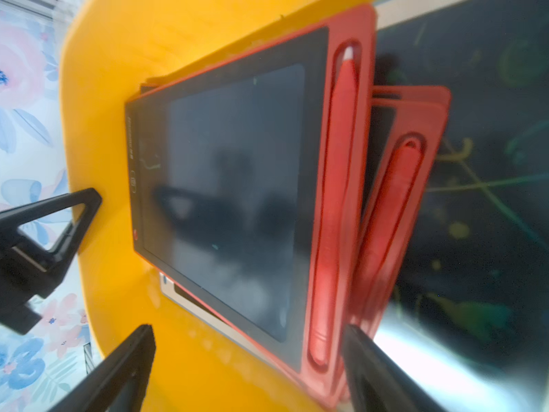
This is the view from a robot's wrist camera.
In the eye-in-hand camera, the up/down gap between the gripper's aim and the red-framed tablet near (247,139) is 0.06 m up.
For the fingertips to be even with the red-framed tablet near (247,139), the arm must advance 0.06 m.
